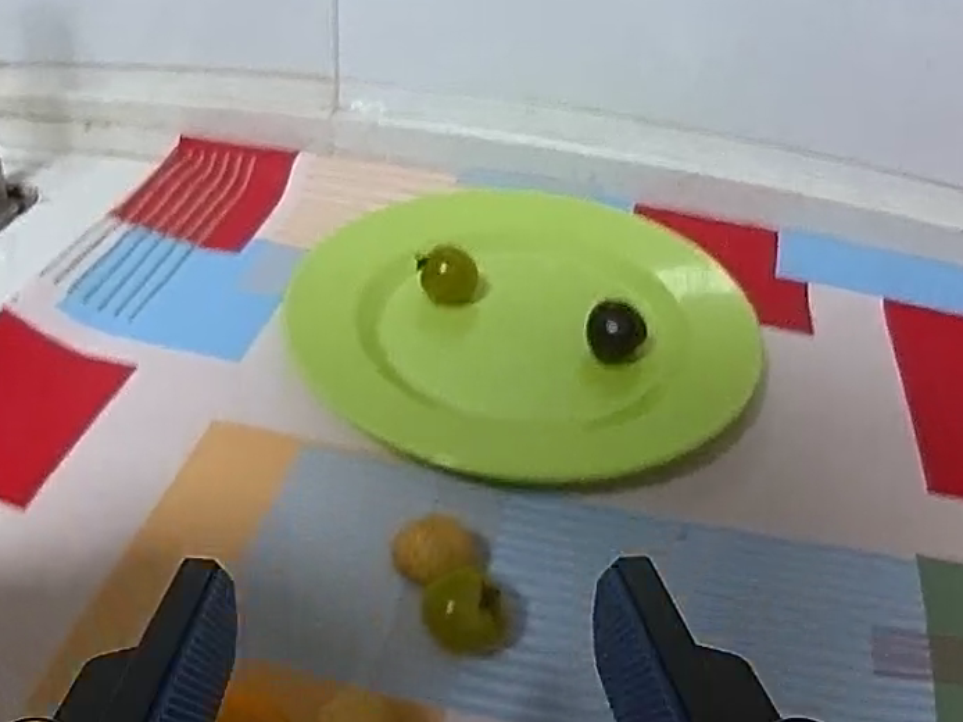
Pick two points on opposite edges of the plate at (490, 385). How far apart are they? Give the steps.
Real size ≈ 21.4 cm
Opposite edges: (287, 337), (761, 337)
Size in pixels = 761 − 287 = 474 px
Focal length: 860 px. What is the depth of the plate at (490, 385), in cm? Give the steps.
Distance from the camera = focal length × real size ÷ size in pixels = 860 × 21.4 ÷ 474 = 38.8 cm
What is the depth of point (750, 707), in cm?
8.4
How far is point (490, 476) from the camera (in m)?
0.33
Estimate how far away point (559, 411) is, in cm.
35.2
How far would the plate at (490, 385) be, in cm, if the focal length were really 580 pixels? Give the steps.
Distance from the camera = focal length × real size ÷ size in pixels = 580 × 21.4 ÷ 474 = 26.2 cm
